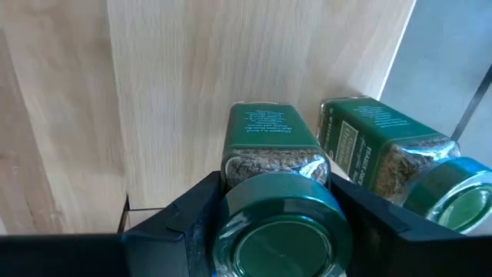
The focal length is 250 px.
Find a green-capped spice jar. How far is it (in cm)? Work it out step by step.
Position in the image: (270, 145)
Edge pixels: (224, 146), (317, 142)
Apparent size = sqrt((317 - 224)^2 + (146 - 142)^2) = 93 px
True size ≈ 3.7 cm
Distance from the camera = focal length * true size / apparent size = 250 * 3.7 / 93 = 9.9 cm
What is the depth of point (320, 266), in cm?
7.7
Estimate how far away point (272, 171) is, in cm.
8.6
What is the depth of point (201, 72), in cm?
16.1
